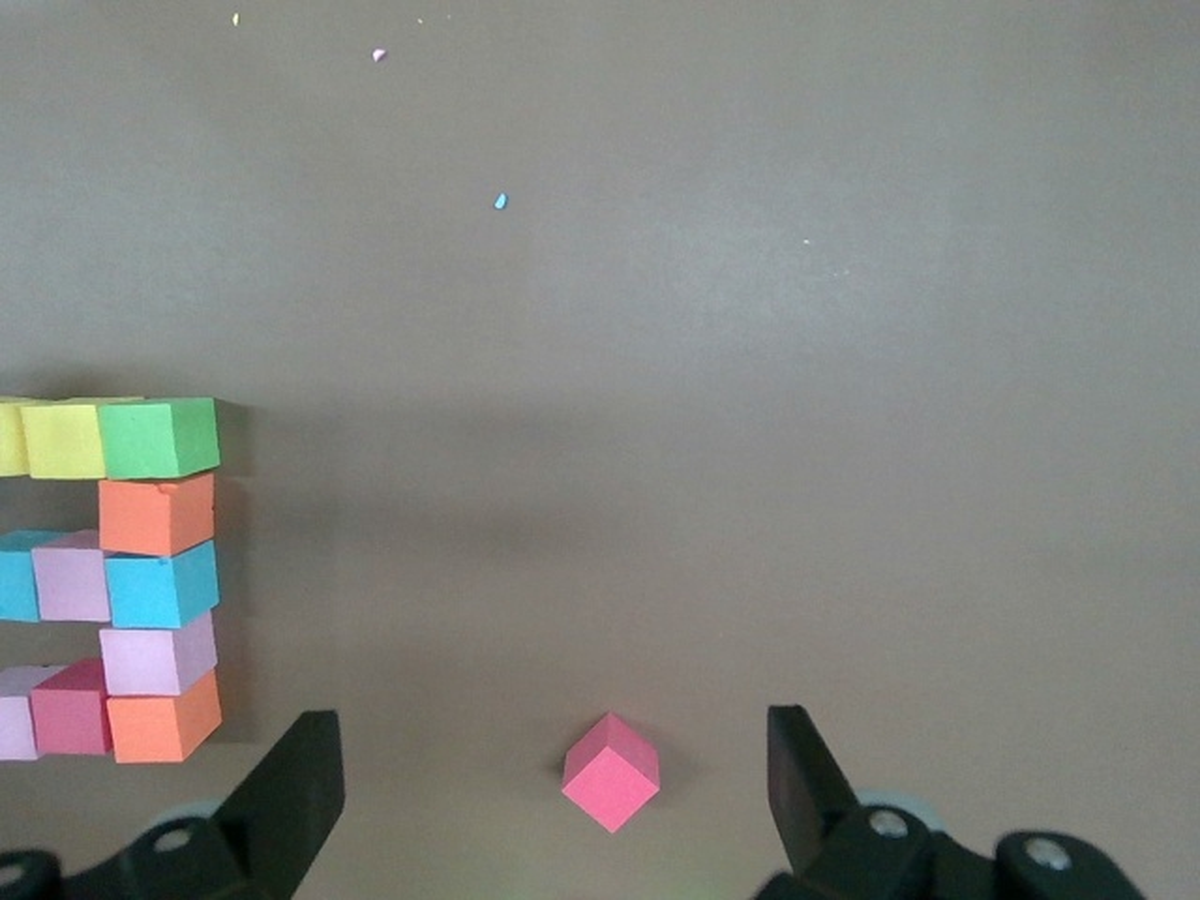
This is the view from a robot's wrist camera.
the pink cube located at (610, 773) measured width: 7.8 cm
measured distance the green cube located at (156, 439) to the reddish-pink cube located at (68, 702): 25.2 cm
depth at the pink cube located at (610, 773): 60.7 cm
